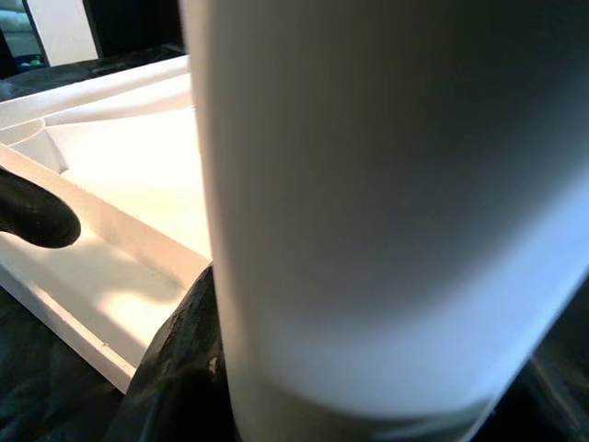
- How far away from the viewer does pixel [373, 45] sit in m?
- Approx. 0.041 metres.
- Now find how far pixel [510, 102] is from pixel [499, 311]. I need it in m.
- Approx. 0.032 metres.
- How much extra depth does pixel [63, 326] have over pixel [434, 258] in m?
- Approx. 0.103 metres.
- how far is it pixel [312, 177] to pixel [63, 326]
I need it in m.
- Approx. 0.153 metres.
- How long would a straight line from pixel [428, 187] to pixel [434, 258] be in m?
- Approx. 0.011 metres.
